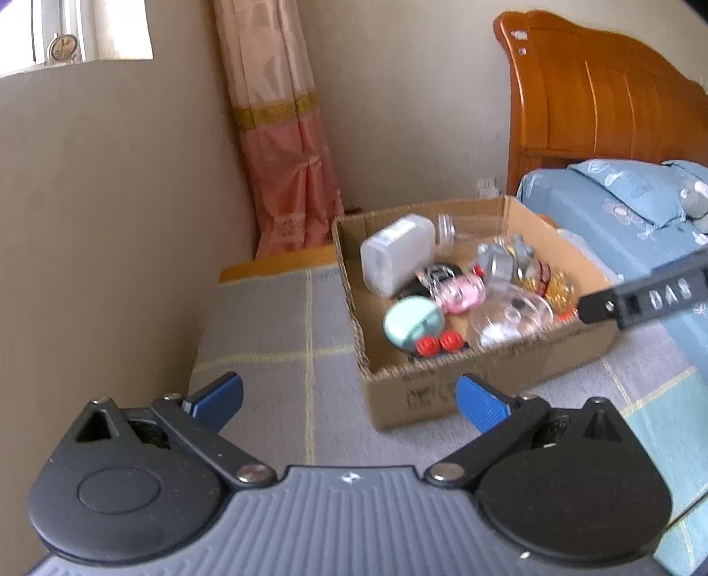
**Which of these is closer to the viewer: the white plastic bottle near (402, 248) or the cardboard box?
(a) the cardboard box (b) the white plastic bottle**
(a) the cardboard box

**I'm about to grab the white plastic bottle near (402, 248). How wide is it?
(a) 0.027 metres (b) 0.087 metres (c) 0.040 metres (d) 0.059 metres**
(d) 0.059 metres

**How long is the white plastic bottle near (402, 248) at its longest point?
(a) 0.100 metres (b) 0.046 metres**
(a) 0.100 metres

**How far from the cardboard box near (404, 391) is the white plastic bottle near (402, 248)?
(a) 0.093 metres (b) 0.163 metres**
(b) 0.163 metres

